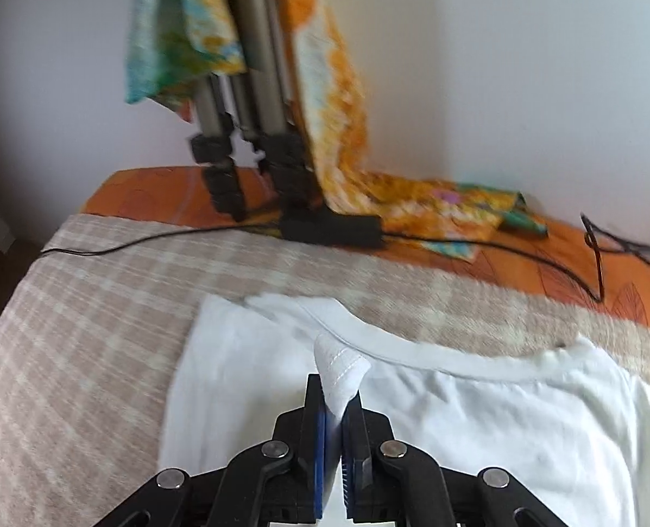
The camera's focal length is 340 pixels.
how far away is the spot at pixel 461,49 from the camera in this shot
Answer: 15.4 cm
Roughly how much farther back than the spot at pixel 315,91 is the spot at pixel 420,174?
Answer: 7.6 cm
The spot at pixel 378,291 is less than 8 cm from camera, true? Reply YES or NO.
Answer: NO
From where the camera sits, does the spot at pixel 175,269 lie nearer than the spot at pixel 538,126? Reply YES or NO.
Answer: NO
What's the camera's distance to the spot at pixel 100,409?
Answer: 16.2 cm
